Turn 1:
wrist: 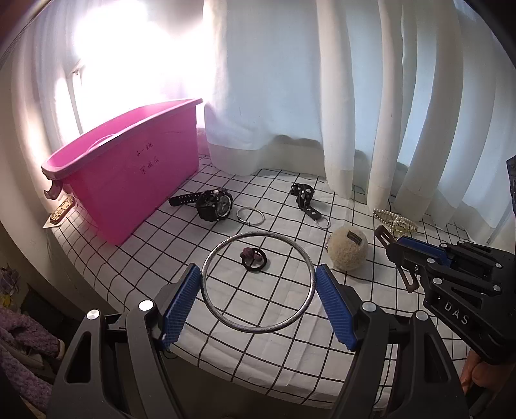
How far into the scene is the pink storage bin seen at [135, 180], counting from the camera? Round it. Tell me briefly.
It's 30cm away.
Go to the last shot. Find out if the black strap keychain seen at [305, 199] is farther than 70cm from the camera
nope
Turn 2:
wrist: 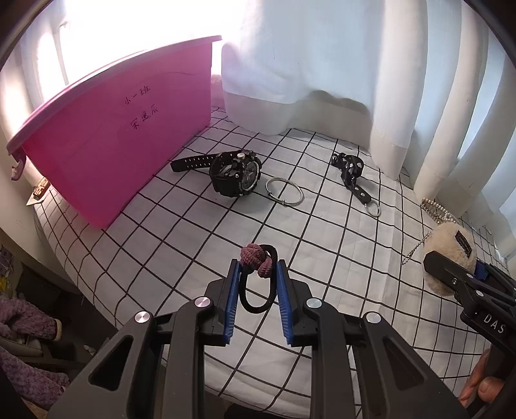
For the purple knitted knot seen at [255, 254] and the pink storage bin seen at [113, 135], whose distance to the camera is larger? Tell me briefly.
The pink storage bin lies farther out.
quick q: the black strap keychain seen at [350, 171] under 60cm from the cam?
yep
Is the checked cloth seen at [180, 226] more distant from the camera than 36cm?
nope
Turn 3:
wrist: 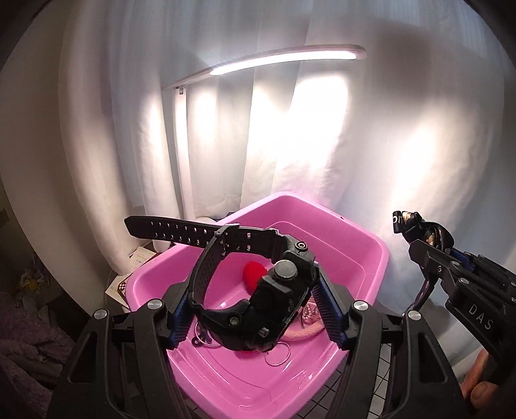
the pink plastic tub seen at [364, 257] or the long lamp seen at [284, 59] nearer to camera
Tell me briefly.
It's the long lamp.
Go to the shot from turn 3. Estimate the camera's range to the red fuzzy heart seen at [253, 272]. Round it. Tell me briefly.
Around 41cm.
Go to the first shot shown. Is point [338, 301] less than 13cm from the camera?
yep
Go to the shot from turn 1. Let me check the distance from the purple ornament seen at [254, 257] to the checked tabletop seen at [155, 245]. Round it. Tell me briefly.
I'd say 18cm.
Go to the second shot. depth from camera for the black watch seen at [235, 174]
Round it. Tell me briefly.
Roughly 22cm from the viewpoint.
